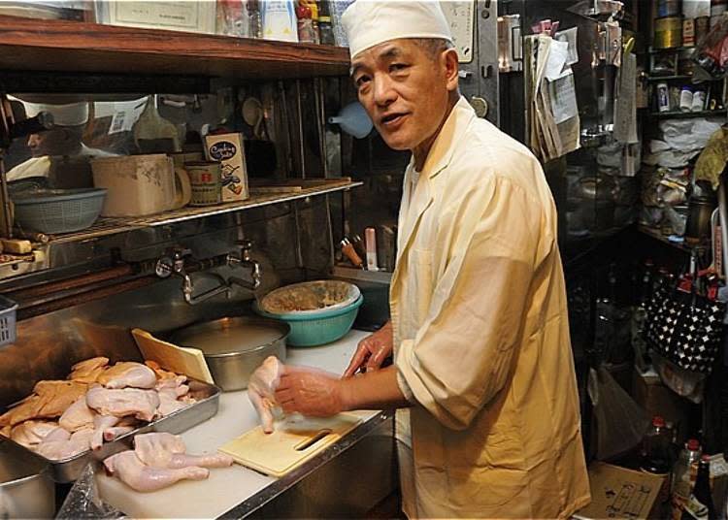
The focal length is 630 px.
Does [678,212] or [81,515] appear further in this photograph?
[678,212]

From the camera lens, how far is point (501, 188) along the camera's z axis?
1028 millimetres

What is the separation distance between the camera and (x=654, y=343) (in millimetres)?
2588

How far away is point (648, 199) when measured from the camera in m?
3.12

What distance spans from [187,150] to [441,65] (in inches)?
29.6

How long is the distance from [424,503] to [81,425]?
0.69m

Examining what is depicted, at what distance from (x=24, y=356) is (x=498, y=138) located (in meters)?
1.08

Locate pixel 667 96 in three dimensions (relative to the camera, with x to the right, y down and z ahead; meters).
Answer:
(1.47, -0.79, 3.06)

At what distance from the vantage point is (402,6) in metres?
1.11

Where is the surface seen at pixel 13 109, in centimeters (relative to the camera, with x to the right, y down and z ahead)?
(-73, -31, 132)

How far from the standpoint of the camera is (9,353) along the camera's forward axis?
4.36 ft

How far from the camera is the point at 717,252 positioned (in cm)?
248

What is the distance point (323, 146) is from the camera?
6.31 ft

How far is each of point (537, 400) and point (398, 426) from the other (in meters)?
0.35

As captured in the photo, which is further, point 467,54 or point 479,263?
point 467,54

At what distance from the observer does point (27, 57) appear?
1.15 metres

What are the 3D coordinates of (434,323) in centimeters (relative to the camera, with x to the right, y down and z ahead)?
(12, 11, 105)

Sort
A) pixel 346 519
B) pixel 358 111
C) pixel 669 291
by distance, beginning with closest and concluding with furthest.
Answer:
pixel 346 519 < pixel 358 111 < pixel 669 291

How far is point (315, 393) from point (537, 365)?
409 millimetres

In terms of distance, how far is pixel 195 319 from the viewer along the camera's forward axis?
1.72 metres

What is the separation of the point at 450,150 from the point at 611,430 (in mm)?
1730

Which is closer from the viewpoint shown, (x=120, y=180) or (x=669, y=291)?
(x=120, y=180)

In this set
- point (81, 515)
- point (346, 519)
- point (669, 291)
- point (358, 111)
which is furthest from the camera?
point (669, 291)
